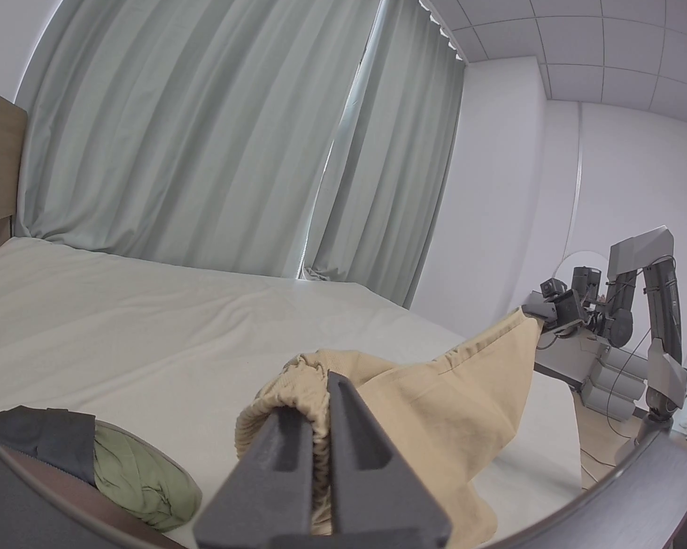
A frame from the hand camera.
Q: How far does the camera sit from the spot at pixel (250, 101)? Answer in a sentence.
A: The distance between the lens and the spot at pixel (250, 101) is 91.1 cm.
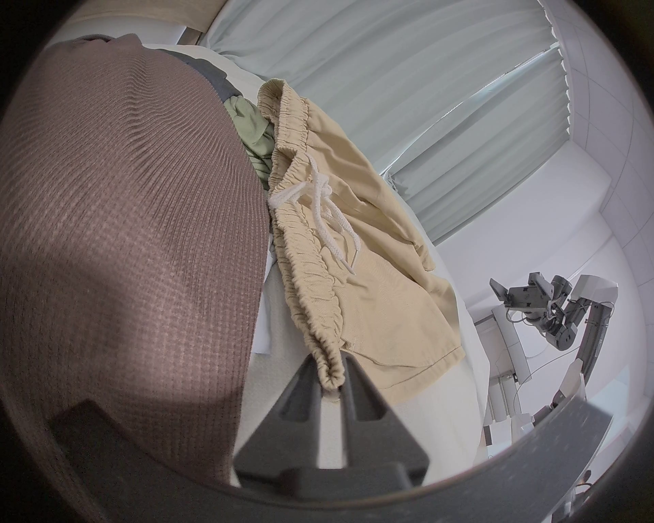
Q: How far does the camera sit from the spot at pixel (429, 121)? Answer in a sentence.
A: The distance between the lens and the spot at pixel (429, 121) is 90.6 cm.
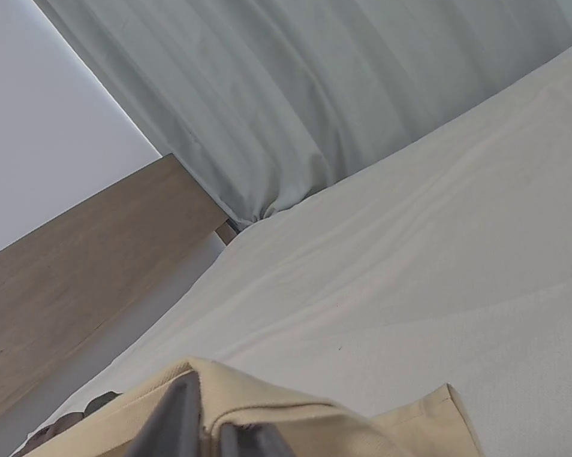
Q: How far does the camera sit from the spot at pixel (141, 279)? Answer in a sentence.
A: The distance between the lens and the spot at pixel (141, 279) is 98.9 cm.
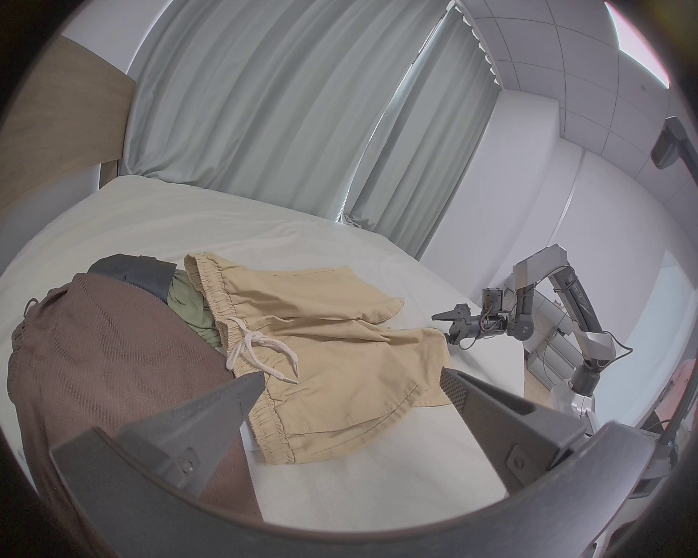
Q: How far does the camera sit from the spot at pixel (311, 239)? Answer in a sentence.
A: The distance between the lens and the spot at pixel (311, 239) is 76.5 cm.
